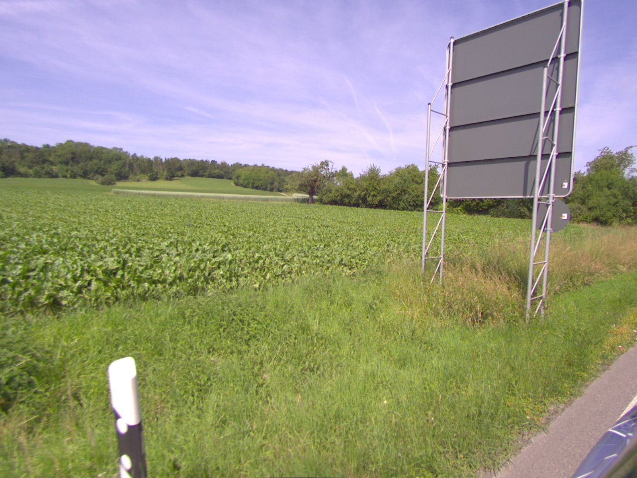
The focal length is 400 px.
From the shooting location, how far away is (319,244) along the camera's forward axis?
45.6ft

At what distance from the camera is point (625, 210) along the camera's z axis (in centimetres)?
4890

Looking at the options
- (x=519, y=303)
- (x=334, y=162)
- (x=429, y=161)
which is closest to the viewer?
(x=519, y=303)

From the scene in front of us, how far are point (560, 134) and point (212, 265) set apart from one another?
6780 millimetres

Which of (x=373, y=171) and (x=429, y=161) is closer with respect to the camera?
(x=429, y=161)

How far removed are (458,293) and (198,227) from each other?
15.5m

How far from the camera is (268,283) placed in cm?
708

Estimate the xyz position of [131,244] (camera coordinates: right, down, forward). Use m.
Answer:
(-4.62, 0.14, 9.61)

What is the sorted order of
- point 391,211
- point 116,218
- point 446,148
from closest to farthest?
point 446,148, point 116,218, point 391,211

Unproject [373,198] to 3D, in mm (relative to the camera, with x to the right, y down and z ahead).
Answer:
(8489, -6098, 61705)

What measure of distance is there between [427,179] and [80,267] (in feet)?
21.5

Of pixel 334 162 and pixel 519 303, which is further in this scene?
pixel 334 162

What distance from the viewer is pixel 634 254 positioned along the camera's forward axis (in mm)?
18265

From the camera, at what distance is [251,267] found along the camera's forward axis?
27.8 ft

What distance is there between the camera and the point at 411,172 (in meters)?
60.9

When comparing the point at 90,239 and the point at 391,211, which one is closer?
the point at 90,239

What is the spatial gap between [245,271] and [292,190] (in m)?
63.9

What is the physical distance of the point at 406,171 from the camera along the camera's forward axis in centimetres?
6119

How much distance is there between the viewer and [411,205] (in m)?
58.9

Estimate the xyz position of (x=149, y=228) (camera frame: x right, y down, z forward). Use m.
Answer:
(-7.51, -0.45, 17.31)

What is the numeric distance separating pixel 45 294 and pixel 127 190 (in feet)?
253

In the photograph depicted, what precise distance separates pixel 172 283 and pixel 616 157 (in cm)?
7188

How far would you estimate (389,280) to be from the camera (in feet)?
25.3
